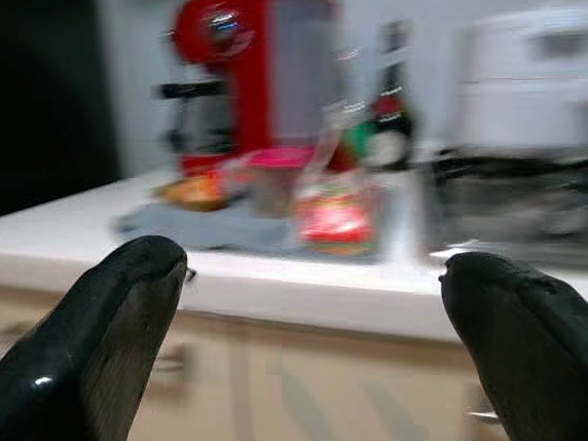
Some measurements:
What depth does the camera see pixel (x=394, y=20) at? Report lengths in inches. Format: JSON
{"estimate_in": 29.5}
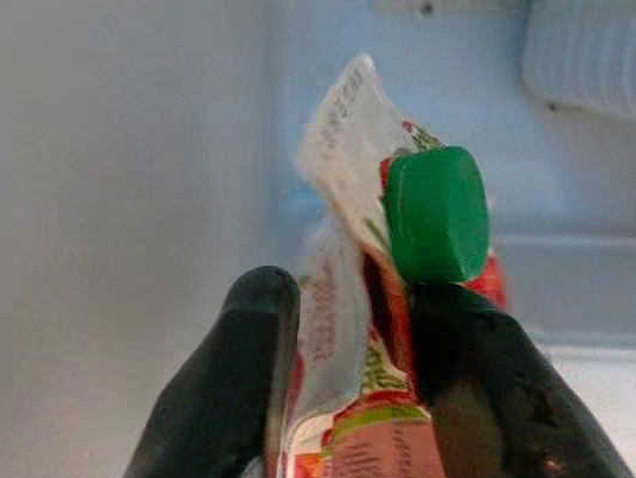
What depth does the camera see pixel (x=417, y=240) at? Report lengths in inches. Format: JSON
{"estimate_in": 3.5}
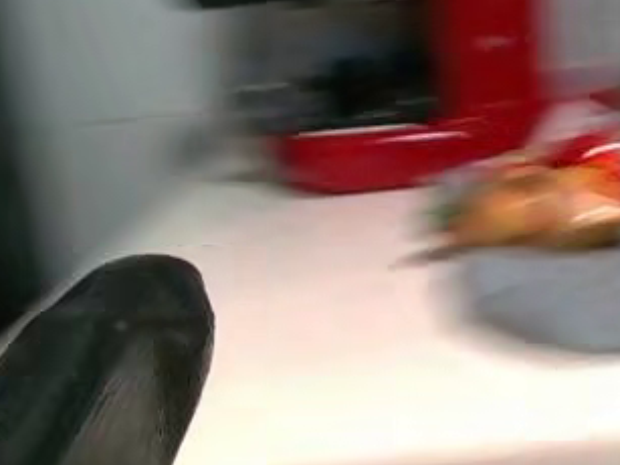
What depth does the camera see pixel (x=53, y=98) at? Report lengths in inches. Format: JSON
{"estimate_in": 32.7}
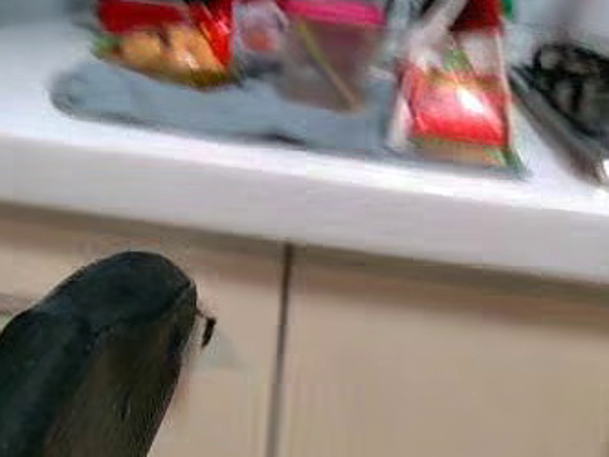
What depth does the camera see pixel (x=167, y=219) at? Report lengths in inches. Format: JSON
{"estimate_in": 14.4}
